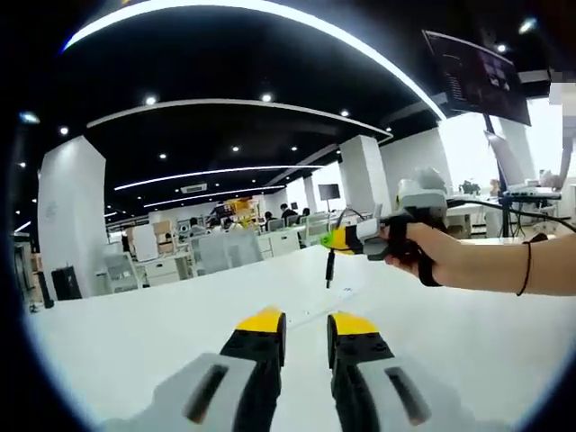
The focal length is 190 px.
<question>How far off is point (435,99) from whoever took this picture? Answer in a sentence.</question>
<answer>The camera is 2.43 metres from point (435,99).</answer>
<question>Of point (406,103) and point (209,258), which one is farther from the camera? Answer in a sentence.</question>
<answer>Point (406,103) lies farther out.</answer>
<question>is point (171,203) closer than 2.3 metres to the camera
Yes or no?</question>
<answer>no</answer>
